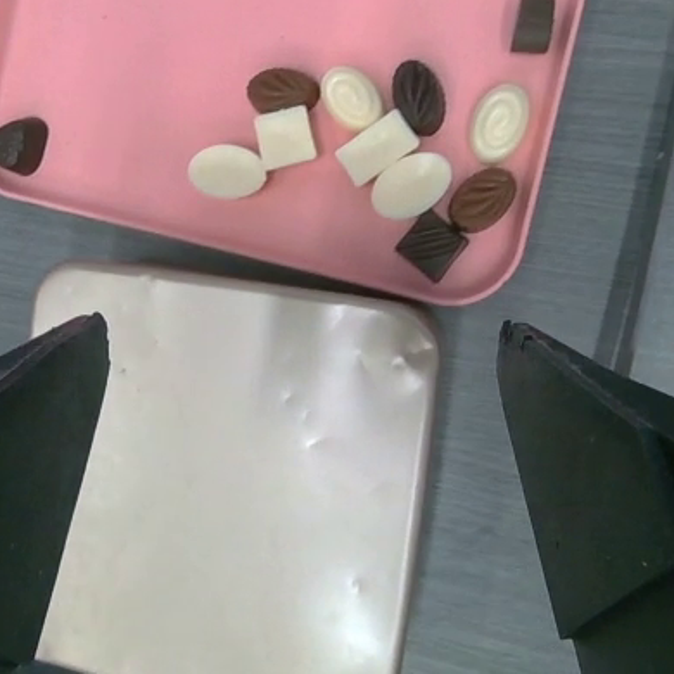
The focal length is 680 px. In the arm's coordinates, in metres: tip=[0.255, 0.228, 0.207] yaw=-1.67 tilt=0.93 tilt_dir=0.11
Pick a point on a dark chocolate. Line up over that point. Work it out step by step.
Dark chocolate: pixel (432, 246)
Where the gripper would land: (386, 313)
Error right in the picture ≈ 0.014 m
Error up in the picture ≈ 0.030 m
Picture right, in the arm's axes = (cos(yaw), sin(yaw)) = (cos(-1.67), sin(-1.67)) = (-0.099, -0.995)
Picture up, in the arm's axes = (-sin(yaw), cos(yaw)) = (0.995, -0.099)
Move = error right × picture right + error up × picture up = 0.014 × (-0.099, -0.995) + 0.030 × (0.995, -0.099) = (0.028, -0.017) m
Goal = tip + move = (0.255, 0.228) + (0.028, -0.017) = (0.283, 0.211) m
Length of the move = √(0.028² + (-0.017)²) = 0.033 m
Lined up before moving (within 0.02 m)? 0.033 ≥ 0.02, so no
